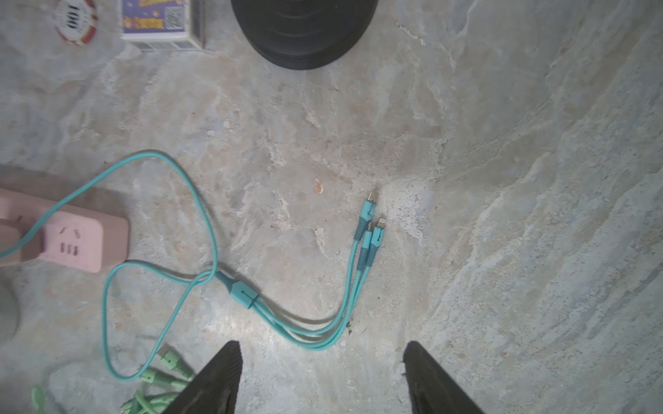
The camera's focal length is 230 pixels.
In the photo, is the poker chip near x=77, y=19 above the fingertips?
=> yes
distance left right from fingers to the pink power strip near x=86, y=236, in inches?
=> 8.1 in to the left
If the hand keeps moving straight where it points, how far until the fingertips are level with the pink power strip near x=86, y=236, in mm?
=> ~110 mm
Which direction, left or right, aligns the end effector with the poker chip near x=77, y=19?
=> left
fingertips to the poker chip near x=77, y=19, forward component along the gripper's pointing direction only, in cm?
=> ~19.6 cm
